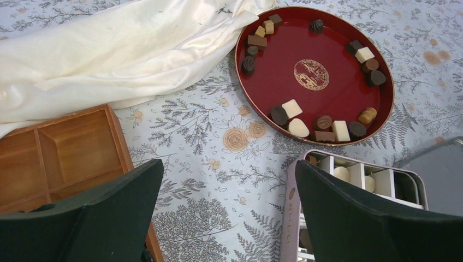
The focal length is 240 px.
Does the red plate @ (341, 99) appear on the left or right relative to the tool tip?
Right
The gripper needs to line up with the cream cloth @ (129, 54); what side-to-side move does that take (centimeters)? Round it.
Left by 16 cm
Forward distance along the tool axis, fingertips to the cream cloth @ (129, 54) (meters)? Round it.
0.25 m
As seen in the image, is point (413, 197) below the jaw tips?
Yes
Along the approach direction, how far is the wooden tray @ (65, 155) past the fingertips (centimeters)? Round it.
10 cm
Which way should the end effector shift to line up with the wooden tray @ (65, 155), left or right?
Left
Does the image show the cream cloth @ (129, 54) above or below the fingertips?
Above
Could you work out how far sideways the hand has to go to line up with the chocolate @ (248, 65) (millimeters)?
Right by 29 mm
